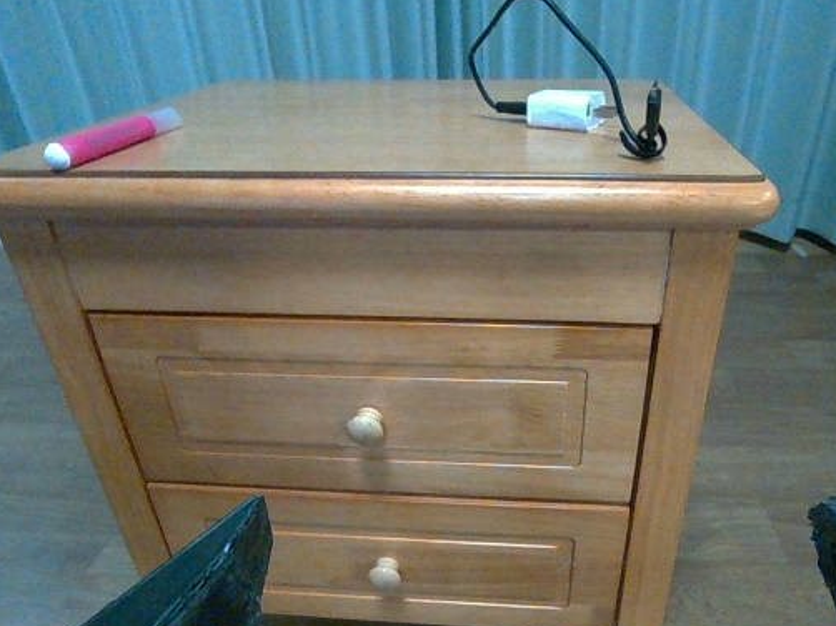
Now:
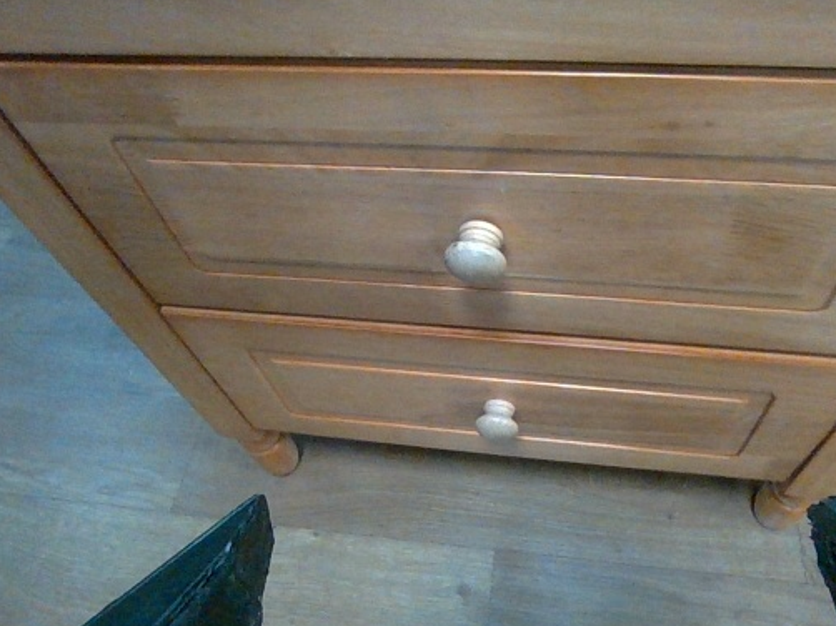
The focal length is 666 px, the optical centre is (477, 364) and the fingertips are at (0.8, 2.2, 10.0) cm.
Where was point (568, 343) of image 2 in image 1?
[430, 501]
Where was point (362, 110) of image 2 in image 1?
[303, 341]
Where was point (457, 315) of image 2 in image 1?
[356, 481]
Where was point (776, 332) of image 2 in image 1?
[558, 484]
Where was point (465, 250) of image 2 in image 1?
[358, 420]
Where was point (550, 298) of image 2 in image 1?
[415, 464]
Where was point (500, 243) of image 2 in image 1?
[380, 420]
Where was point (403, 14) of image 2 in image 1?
[326, 293]
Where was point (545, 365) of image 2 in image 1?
[416, 521]
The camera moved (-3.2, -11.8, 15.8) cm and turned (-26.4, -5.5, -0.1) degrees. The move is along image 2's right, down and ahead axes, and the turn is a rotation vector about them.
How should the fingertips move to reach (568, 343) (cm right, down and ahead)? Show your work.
In image 1: (430, 501)
Lens distortion: small
With the camera's turn undone = (430, 501) rotated by (26.4, 5.5, 0.1) degrees = (495, 188)
Shift in y = 188 - 343 = -155 px
Pixels from centre = 188 - 364 = -176 px
Depth = (focal length * move down - pixels from centre * move ahead) / shift = (666 * (-11.8) - (-176) * 15.8) / (-155) = (-7858.8 - (-2780.8)) / (-155) = -5078 / (-155) = 32.8 cm
Right of the camera = (x - centre x) * depth / focal length = (568 - 477) * 32.8 / 666 = 4.5 cm
Down from the camera = (y - centre y) * depth / focal length = (343 - 364) * 32.8 / 666 = -1.0 cm
Offset = (right, down, depth) - fingertips = (4.5, -1.0, 32.8) - (0.8, 2.2, 10.0) = (3.7, -3.2, 22.8) cm
Between the fingers? no
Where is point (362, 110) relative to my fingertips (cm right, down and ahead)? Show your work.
In image 1: (303, 341)
Lens distortion: small
With the camera's turn undone = (303, 341) rotated by (26.4, 5.5, 0.1) degrees = (353, 8)
Shift in y = 8 - 110 = -102 px
Pixels from centre = 8 - 364 = -356 px
Depth = (focal length * move down - pixels from centre * move ahead) / shift = (666 * (-11.8) - (-356) * 15.8) / (-102) = (-7858.8 - (-5624.8)) / (-102) = -2234 / (-102) = 21.9 cm
Right of the camera = (x - centre x) * depth / focal length = (362 - 477) * 21.9 / 666 = -3.8 cm
Down from the camera = (y - centre y) * depth / focal length = (110 - 364) * 21.9 / 666 = -8.4 cm
Offset = (right, down, depth) - fingertips = (-3.8, -8.4, 21.9) - (0.8, 2.2, 10.0) = (-4.6, -10.6, 11.9) cm
Between the fingers? no
